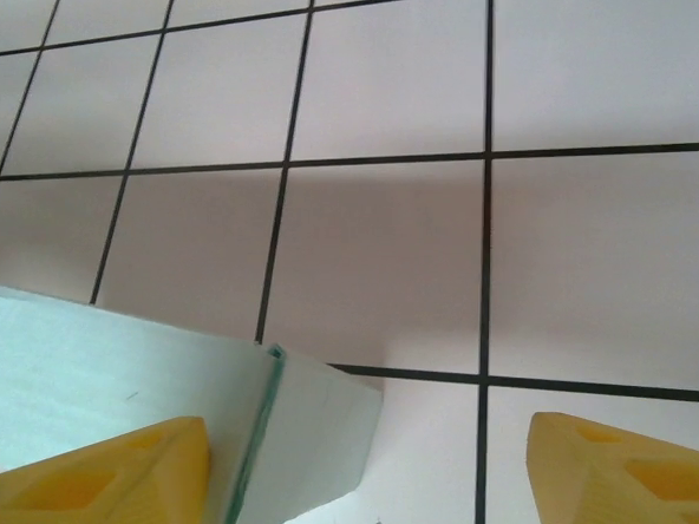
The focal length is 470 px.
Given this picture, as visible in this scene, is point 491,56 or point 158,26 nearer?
point 491,56

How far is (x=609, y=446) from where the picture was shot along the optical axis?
0.238 ft

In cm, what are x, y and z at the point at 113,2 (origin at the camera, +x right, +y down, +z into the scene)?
(-16.1, -17.7, 32.1)

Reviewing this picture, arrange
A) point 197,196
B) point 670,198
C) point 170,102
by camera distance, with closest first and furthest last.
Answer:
point 670,198
point 197,196
point 170,102

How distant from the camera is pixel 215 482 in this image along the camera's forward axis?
9.1cm

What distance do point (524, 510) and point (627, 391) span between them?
0.058 meters

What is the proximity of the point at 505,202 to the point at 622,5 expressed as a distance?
0.113m

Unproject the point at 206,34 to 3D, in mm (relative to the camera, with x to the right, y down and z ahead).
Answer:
(-88, -139, 287)

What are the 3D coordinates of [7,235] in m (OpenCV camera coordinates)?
(-0.205, -0.016, 0.280)

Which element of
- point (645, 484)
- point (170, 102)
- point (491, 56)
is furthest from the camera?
point (170, 102)

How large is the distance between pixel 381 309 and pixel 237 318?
6.9 cm

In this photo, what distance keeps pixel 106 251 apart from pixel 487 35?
9.03 inches

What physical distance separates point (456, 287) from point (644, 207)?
0.082 metres

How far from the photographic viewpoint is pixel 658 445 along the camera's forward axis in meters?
0.072

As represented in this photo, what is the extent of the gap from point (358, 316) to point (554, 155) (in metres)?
0.112

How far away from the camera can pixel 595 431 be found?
79 mm

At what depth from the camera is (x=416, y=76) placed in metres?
0.236

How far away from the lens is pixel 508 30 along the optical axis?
23.0 cm

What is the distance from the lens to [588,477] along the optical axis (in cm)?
6.9

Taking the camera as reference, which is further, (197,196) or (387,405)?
(197,196)

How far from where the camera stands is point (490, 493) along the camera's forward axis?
17.0cm

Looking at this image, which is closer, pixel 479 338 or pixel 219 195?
pixel 479 338

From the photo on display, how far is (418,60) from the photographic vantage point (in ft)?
0.783
